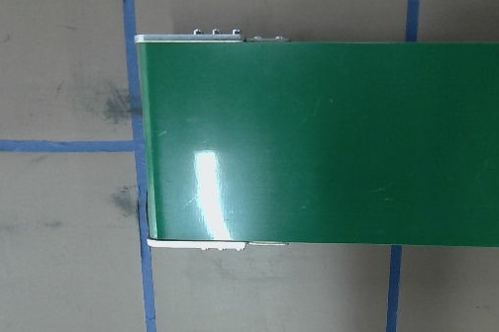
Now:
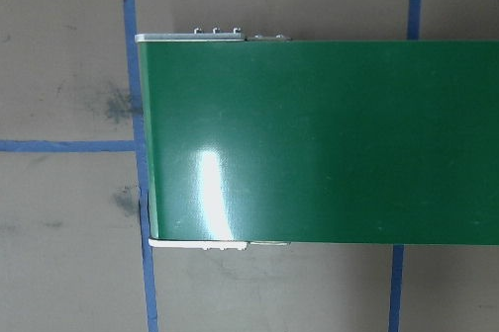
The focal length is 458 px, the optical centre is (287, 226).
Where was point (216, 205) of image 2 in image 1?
[215, 205]
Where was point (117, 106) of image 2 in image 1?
[116, 106]
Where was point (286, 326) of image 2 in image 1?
[284, 327]
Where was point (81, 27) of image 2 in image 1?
[81, 27]
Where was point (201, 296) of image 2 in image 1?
[199, 297]
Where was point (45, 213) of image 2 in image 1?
[43, 213]
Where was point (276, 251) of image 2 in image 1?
[275, 251]
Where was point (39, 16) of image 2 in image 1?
[38, 16]
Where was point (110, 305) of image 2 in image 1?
[108, 305]
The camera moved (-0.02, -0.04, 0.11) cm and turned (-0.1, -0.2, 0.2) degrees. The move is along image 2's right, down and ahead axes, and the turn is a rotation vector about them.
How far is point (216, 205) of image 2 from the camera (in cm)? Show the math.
Same point in image 1: (215, 205)
Lens distortion: small
Without the rotation = (215, 205) rotated by (0.1, 0.2, -0.2) degrees = (217, 204)
Shift in x = 217 - 216 = 1 px, too small to triangulate
Depth ≈ 36.2 cm
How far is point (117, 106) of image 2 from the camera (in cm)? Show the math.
Same point in image 1: (116, 106)
Lens distortion: small
Without the rotation = (116, 106) rotated by (0.1, 0.2, -0.2) degrees = (117, 106)
Shift in x = 117 - 117 = 0 px, too small to triangulate
Depth ≈ 41.6 cm
